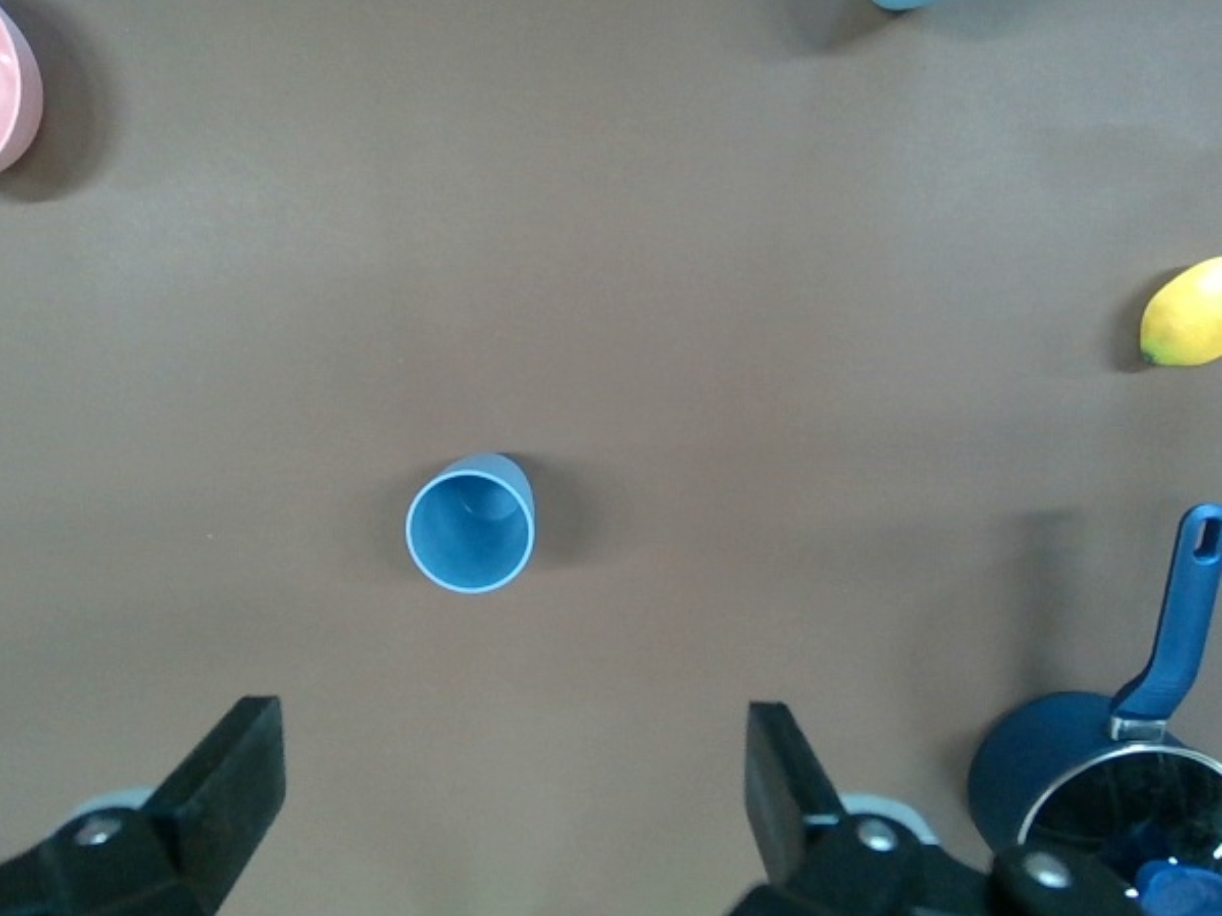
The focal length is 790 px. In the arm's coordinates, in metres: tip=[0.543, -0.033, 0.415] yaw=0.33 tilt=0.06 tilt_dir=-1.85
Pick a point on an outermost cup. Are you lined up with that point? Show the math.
Outermost cup: at (472, 527)
Going straight down, the gripper lands at: (572, 422)
Offset right in the image ~ -0.073 m
Offset up in the image ~ -0.074 m
Image right, in the arm's axes = (cos(yaw), sin(yaw)) = (cos(0.33), sin(0.33)) = (0.946, 0.324)
Image up, in the arm's axes = (-sin(yaw), cos(yaw)) = (-0.324, 0.946)
Move = offset right * image right + offset up * image up = -0.073 * (0.946, 0.324) + (-0.074) * (-0.324, 0.946) = (-0.045, -0.094) m
New position = tip + move = (0.543, -0.033) + (-0.045, -0.094) = (0.498, -0.127) m
Distance to move = sqrt((-0.045)**2 + (-0.094)**2) = 0.104 m
Lined up (within 0.02 m)? 0.104 >= 0.02, so no
